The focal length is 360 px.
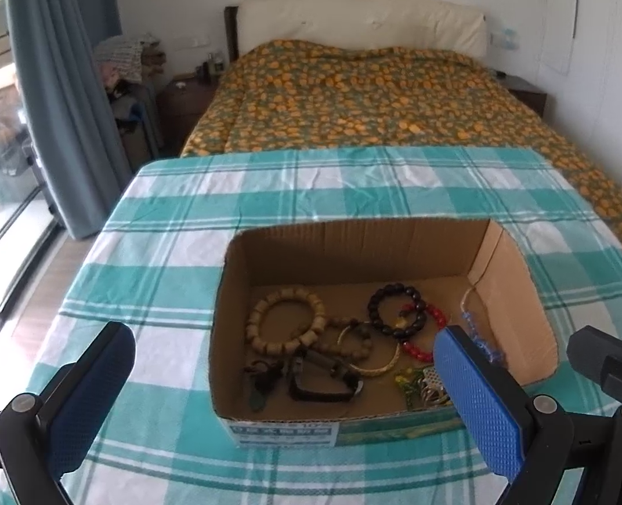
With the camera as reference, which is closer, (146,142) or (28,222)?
(28,222)

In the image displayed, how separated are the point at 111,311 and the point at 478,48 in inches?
98.59

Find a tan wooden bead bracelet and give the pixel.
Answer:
(286, 320)

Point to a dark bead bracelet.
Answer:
[397,312]

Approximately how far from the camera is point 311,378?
0.330m

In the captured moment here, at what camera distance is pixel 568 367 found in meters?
0.316

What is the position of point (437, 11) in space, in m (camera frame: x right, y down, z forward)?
(0.835, -1.486, 1.788)

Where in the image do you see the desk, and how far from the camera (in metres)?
(170,212), 0.543 metres

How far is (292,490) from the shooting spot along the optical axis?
0.255 metres

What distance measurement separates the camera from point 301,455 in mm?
279

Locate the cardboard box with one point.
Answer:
(379,415)

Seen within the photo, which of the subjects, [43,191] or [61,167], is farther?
[43,191]

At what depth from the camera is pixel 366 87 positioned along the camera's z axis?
1.745 metres

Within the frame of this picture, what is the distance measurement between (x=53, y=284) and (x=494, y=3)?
125.76 inches

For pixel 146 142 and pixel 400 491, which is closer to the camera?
pixel 400 491

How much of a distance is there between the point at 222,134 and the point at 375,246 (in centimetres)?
119.3

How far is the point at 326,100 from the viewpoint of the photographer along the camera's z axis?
1.654 m

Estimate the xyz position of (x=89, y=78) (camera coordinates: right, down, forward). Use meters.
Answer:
(-1.073, -0.836, 1.349)

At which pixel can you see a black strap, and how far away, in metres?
[324,383], 0.326 metres

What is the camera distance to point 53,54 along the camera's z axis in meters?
1.087

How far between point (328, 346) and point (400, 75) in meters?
1.868

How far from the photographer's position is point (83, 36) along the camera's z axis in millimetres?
1234
